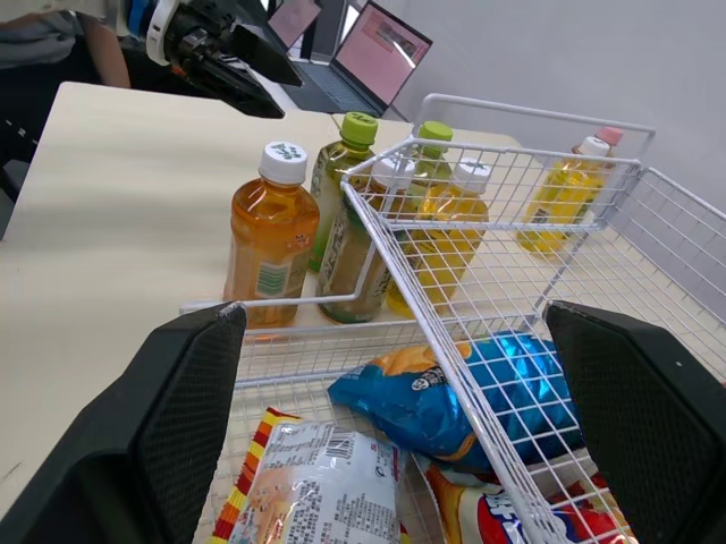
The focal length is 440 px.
If I drew a straight line from the white cap at (284, 163) to the green bottle at (342, 155), how long would it be? -> 9.5 centimetres
Determine whether the white cap at (284, 163) is wider than 1.6 centimetres. (yes/no) -> yes
How far back from the lens is the white cap at (284, 163)? -> 27.4 centimetres
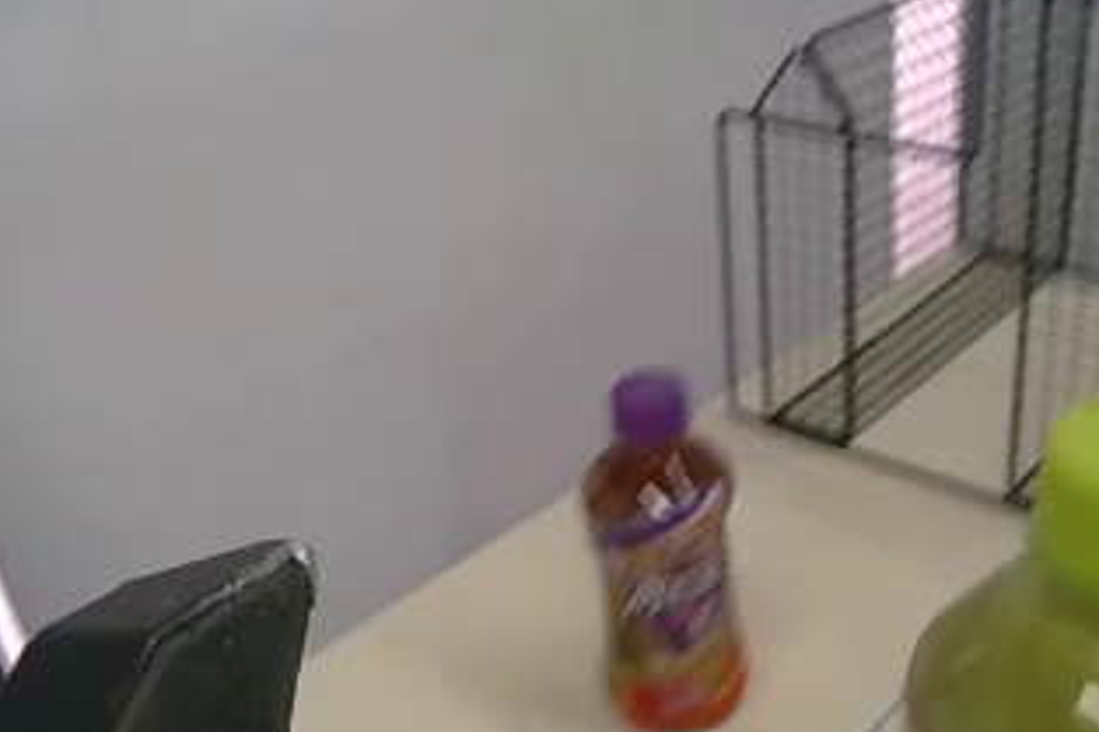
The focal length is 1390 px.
Determine whether the red bottle at (659, 485) is wider than 10 centimetres. (yes/no) -> no
How far back from the lens is the red bottle at (659, 485)? -> 52.0 centimetres
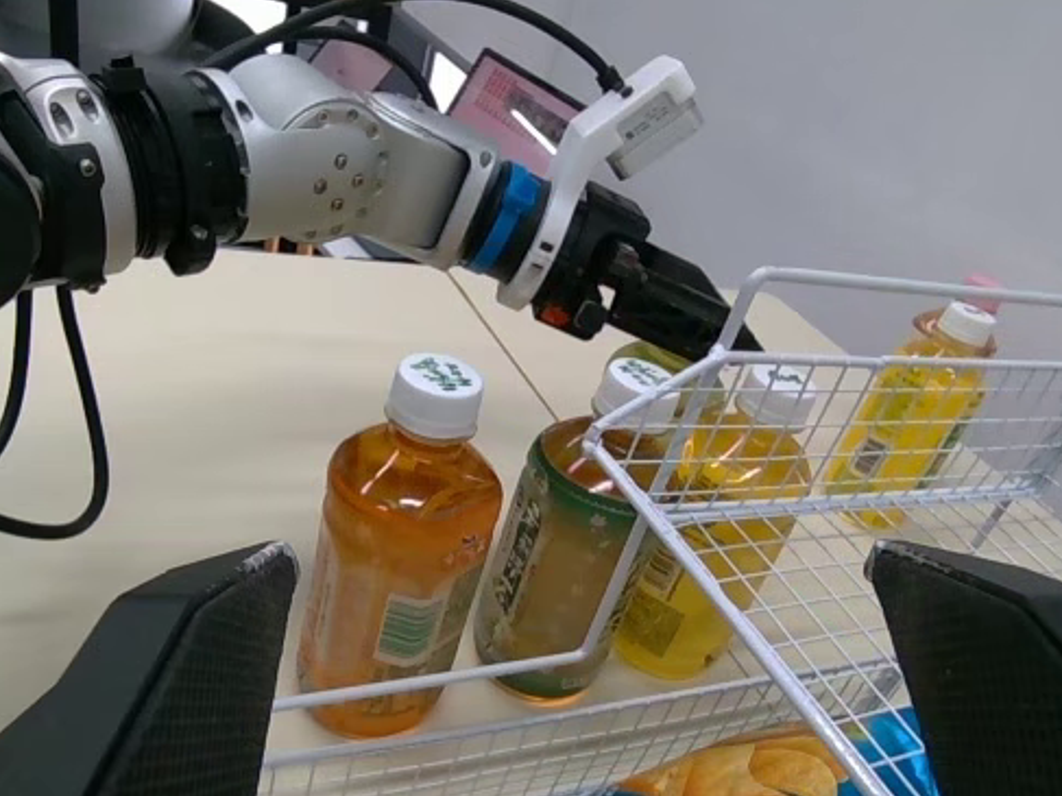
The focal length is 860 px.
How far back from the lens is the white cap at (435, 398)? -> 26.4 centimetres
